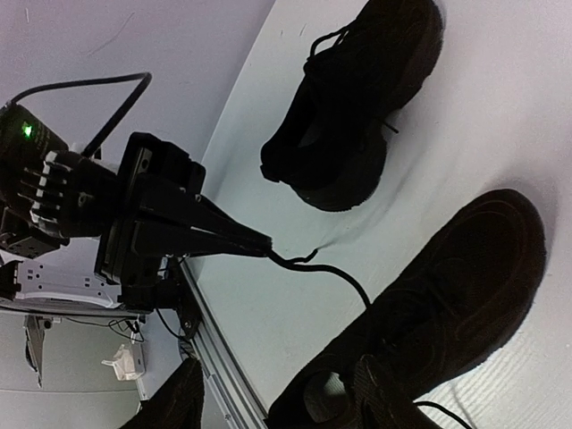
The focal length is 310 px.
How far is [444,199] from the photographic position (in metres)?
0.254

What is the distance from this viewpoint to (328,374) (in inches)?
9.19

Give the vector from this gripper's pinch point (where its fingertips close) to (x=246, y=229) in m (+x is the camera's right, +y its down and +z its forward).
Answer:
(-0.021, -0.043, 0.082)

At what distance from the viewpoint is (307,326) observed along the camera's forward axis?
0.360 meters

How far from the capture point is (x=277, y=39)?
506 millimetres

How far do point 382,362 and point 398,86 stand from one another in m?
0.246

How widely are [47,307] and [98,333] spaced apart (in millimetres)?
806

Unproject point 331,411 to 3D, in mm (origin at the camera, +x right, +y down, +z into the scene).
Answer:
(44, 169, 226)

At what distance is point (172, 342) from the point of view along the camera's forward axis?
64.3 cm

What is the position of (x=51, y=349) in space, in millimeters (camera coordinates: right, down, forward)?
(-1161, 682, 1167)

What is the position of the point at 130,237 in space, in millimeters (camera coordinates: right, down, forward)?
(-90, 13, 170)

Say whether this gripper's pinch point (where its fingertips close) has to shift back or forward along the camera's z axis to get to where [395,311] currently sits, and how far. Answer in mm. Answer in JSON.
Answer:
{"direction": "forward", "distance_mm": 102}

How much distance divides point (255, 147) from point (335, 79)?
27.0cm

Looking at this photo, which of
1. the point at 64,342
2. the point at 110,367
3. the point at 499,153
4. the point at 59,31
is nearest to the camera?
the point at 499,153

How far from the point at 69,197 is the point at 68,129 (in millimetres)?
529

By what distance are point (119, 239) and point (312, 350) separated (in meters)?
0.270

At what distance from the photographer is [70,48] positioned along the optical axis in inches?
16.42

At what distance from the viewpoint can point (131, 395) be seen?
1.563 metres

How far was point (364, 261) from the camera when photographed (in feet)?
1.030

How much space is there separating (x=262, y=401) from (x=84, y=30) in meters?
0.698

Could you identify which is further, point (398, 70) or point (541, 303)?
point (398, 70)

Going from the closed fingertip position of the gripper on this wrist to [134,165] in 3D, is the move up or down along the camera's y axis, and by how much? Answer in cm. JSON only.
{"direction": "up", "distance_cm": 8.3}

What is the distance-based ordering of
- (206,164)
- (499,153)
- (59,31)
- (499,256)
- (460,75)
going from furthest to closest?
(206,164) → (59,31) → (460,75) → (499,153) → (499,256)

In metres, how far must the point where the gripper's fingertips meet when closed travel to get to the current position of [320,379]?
0.173

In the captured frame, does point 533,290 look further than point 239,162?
No

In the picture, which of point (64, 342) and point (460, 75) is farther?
point (64, 342)

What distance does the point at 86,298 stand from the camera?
44.1 centimetres
